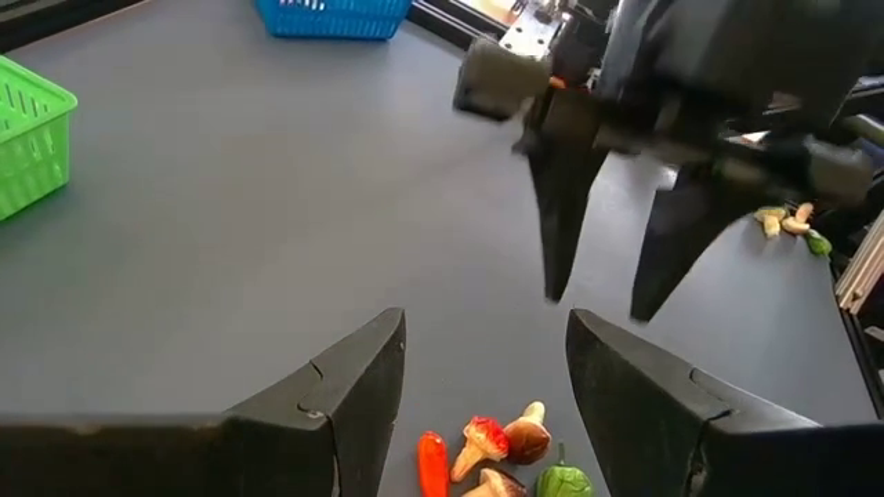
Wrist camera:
- Which way should I jog the tool to line it up with the red chili located at 431,443, left or right?
= left
- how far left or right do the fingers have to go to be in line with the green basket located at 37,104
(in cm) A rough figure will do. Count right as positive.
= -22
- Robot, how far up or down in your own frame do you need to shift to line up with the green basket? (in cm) A rough figure will do. Use signs: + is up.
= 5
- In the direction the fingers point, how far is the red chili located at 431,443 ahead of the jaws? (in cm) A rough figure will do.
= 8
